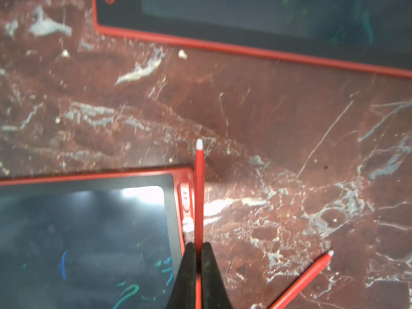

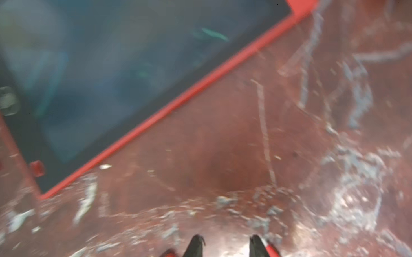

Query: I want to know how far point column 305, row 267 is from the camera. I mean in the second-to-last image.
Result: Close to 16 cm.
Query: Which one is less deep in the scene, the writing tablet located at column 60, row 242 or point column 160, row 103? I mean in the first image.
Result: Point column 160, row 103 is nearer the lens.
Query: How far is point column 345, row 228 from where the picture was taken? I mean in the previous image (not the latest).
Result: That's 15 cm.
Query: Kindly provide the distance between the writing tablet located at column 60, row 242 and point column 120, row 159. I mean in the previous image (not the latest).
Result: My estimate is 9 cm.
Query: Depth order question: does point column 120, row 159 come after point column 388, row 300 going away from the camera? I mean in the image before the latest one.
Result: no
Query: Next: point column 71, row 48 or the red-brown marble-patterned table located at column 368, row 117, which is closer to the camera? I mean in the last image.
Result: Looks like the red-brown marble-patterned table located at column 368, row 117.
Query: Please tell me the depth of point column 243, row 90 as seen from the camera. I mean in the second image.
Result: Roughly 12 cm from the viewpoint.
